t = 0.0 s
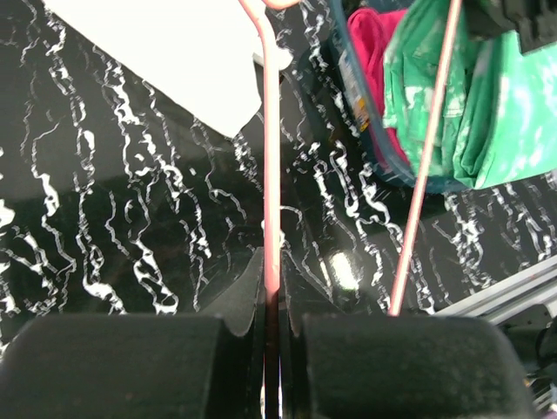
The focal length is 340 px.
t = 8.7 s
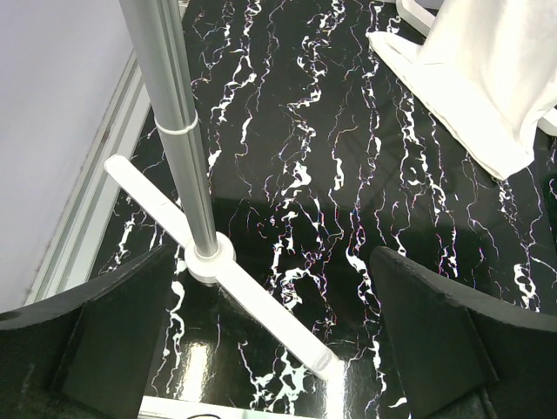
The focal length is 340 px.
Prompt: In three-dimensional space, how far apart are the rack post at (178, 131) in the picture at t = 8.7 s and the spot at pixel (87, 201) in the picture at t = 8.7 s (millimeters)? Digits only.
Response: 336

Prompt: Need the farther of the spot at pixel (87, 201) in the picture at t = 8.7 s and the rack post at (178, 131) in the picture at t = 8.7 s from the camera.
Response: spot at pixel (87, 201) in the picture at t = 8.7 s

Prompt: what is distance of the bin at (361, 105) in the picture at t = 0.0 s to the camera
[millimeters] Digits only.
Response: 484

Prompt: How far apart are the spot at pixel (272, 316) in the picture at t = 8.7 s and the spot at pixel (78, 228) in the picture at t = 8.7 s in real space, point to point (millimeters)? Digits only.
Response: 277

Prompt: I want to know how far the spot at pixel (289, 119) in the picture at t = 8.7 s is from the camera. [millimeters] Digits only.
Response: 514

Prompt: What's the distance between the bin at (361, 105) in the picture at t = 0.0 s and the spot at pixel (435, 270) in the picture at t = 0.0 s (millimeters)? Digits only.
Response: 269

